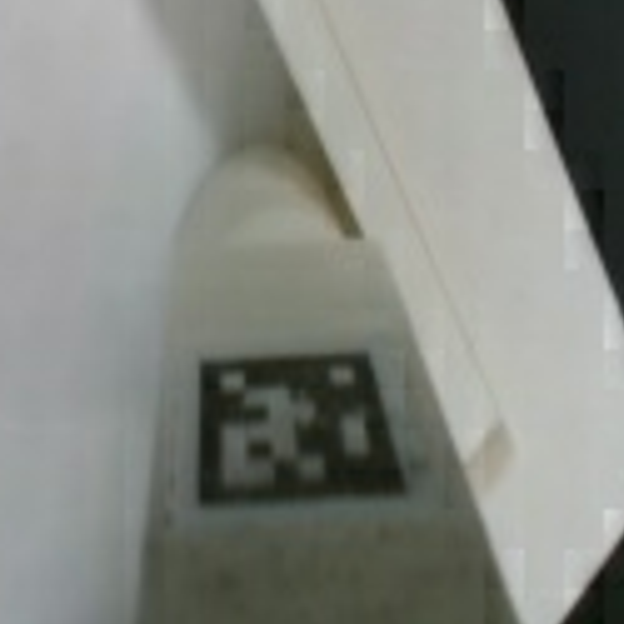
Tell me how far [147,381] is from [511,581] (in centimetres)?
6.6

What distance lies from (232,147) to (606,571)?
94 mm

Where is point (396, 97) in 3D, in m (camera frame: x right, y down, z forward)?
(0.012, -0.018, 0.116)

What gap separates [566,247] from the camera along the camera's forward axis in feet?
0.41

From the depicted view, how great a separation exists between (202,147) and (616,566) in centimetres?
9.9

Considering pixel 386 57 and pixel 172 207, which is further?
pixel 172 207

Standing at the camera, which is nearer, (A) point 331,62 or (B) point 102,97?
(A) point 331,62

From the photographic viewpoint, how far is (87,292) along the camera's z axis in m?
0.14

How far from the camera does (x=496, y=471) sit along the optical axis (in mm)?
130

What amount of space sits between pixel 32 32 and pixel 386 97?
60 mm

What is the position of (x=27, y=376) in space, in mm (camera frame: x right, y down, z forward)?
(-51, 7, 139)

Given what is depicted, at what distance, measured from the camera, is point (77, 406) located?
0.14 metres

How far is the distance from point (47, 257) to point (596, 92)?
102mm

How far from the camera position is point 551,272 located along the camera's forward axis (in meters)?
0.12

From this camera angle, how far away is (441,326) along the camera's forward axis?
12.4cm

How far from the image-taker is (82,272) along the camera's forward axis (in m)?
0.14

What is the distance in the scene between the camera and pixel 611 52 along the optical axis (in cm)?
15.0

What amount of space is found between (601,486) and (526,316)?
0.02m

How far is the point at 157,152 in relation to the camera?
0.448 ft

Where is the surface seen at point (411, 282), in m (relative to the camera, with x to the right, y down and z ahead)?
(0.015, -0.003, 0.121)
